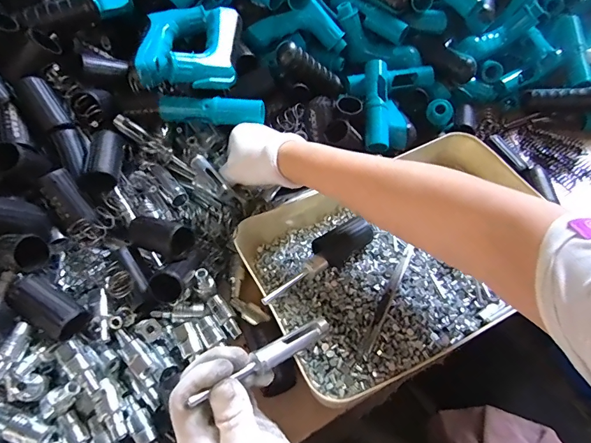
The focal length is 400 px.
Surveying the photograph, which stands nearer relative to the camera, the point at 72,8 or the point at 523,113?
the point at 72,8

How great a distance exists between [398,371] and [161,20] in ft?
1.58

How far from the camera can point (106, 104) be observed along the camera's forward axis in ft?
1.54

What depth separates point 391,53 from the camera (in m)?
0.55

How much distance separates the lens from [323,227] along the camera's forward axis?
1.571 ft

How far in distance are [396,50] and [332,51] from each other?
90 mm

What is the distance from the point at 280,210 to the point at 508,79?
412 mm

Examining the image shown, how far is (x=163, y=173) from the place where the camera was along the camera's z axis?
48.1 centimetres

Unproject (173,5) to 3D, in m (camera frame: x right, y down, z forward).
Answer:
(-0.158, -0.282, 0.526)

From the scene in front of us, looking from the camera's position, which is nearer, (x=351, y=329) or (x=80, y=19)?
(x=351, y=329)

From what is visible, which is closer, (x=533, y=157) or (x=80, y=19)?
(x=80, y=19)

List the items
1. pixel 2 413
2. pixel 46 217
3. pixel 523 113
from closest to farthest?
pixel 2 413 < pixel 46 217 < pixel 523 113

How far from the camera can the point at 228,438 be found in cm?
28.0

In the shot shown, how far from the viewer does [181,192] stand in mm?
466

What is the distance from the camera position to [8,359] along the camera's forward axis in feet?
1.15

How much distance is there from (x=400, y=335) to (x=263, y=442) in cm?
14.6

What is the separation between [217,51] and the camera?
1.554 ft

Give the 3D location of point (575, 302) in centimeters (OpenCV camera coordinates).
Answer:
(16.0, 4.6, 21.7)

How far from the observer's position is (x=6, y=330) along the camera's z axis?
358mm

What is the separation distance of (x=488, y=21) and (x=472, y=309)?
43.1 centimetres

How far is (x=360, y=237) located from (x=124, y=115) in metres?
0.32

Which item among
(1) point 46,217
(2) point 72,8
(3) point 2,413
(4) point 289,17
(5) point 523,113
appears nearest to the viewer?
(3) point 2,413

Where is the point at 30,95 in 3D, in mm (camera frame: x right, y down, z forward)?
(-280, -134, 437)
